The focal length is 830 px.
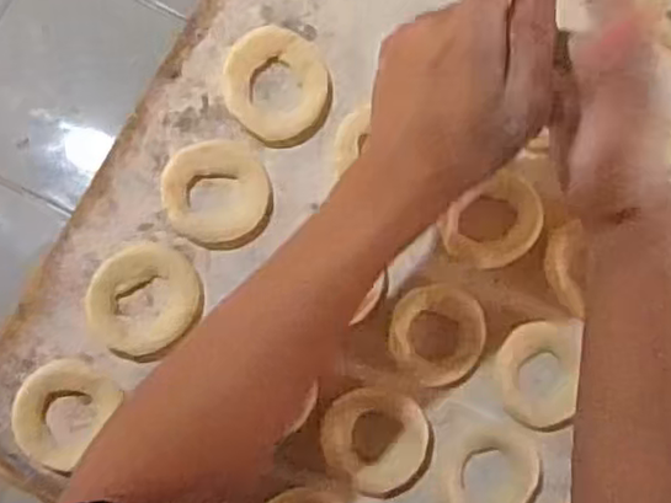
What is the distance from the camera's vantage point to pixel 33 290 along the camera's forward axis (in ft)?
1.664

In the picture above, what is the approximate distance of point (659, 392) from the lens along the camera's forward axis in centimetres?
41.0

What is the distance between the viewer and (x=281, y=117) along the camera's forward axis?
529mm

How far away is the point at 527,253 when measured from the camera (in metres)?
0.541

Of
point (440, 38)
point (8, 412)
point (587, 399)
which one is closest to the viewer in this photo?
point (440, 38)

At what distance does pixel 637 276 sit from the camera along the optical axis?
1.323 feet

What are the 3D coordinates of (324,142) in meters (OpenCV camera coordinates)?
(-0.007, -0.070, 0.533)

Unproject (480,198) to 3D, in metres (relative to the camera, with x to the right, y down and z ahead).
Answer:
(0.095, -0.034, 0.545)

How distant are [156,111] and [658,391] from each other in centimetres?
33.7

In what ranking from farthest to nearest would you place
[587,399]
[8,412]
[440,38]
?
[8,412] > [587,399] > [440,38]

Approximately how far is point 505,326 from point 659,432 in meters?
0.141

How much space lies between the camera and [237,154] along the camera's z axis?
1.723ft

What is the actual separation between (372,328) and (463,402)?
76 mm

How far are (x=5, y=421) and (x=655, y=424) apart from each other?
37.2 cm

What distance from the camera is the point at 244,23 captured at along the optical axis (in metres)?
0.537

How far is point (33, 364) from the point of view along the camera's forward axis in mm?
504

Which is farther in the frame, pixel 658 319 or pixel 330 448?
pixel 330 448

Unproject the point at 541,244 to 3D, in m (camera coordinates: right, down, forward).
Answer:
(0.134, -0.005, 0.542)

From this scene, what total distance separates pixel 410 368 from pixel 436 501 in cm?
8.7

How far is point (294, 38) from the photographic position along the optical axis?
1.764ft

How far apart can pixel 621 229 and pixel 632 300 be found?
36 millimetres

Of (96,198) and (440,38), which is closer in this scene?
(440,38)

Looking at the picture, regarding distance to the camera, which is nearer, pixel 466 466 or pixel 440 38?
pixel 440 38
